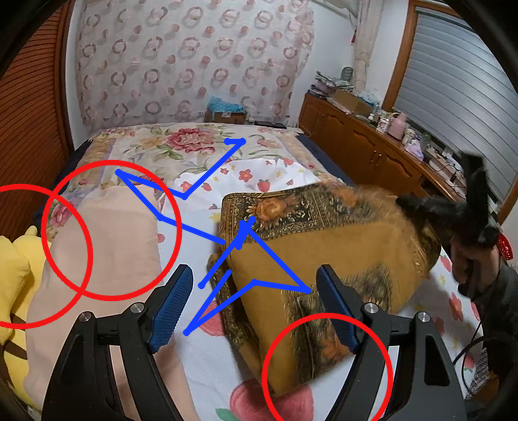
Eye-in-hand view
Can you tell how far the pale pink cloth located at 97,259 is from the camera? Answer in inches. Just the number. 5.6
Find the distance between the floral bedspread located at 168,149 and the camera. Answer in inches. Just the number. 34.2
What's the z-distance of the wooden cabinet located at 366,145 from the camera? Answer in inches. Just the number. 51.0
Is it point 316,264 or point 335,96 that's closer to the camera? point 316,264
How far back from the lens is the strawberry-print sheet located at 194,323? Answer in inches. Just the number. 6.0
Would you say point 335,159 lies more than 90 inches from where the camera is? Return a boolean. False
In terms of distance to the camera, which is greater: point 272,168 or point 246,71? point 246,71
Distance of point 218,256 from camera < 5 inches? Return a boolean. False
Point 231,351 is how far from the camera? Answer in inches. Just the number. 5.6
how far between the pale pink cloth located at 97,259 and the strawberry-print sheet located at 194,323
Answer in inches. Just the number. 4.3
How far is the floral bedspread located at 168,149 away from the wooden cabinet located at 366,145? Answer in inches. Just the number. 53.7
